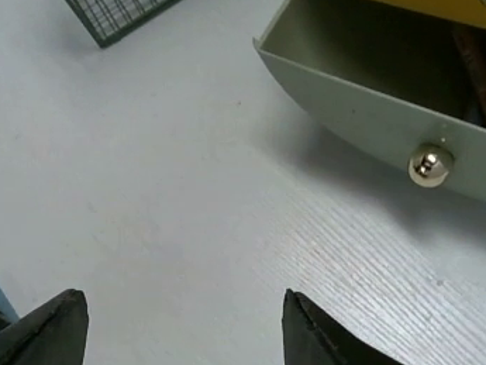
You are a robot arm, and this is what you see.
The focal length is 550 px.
Which direction and how far sideways to align the fingertips with the drawer at 374,69 (cm)?
right 10.6 centimeters

Range to the drawer at 374,69 (cm)?
33.3 centimeters

